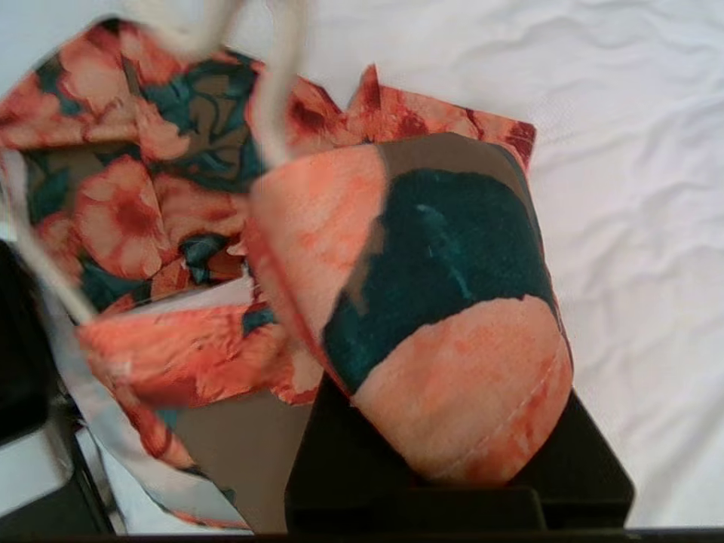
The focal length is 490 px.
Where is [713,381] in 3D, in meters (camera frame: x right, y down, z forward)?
(0.320, 0.100, 0.422)

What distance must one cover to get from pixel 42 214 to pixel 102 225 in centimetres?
5.3

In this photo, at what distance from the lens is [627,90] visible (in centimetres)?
45.4

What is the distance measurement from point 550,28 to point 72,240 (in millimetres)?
472

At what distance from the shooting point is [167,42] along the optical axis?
447mm

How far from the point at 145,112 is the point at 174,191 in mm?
70

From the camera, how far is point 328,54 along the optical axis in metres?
0.45

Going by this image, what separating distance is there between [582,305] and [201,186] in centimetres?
35.2

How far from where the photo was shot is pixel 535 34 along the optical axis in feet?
1.50

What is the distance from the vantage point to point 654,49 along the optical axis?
0.46 meters

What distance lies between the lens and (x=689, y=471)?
0.41m

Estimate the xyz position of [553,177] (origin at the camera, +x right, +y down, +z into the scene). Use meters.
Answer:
(0.179, -0.088, 0.444)

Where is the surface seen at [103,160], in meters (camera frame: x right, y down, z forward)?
(-0.212, -0.092, 0.406)

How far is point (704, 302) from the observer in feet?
1.42

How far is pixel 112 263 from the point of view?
1.322 ft

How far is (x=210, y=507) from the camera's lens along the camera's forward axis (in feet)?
1.26

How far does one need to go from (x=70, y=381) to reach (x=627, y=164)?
21.23 inches

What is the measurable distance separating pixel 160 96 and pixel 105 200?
9.7cm
